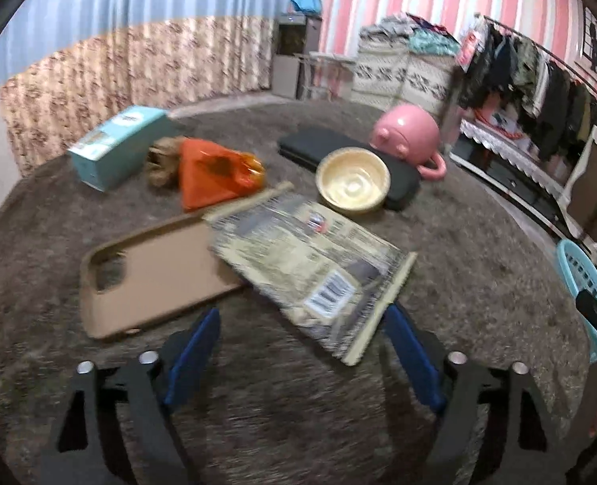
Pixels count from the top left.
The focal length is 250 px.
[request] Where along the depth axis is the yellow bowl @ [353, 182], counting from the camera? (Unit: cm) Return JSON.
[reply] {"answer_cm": 20.6}
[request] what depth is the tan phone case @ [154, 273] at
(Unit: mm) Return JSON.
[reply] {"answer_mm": 142}
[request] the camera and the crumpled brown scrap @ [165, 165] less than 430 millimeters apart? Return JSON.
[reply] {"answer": true}
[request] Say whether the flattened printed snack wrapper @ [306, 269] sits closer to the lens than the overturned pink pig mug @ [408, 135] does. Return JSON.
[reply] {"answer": true}
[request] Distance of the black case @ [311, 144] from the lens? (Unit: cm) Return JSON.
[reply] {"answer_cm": 25.8}
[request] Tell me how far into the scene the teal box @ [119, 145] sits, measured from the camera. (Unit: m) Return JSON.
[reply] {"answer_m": 0.183}
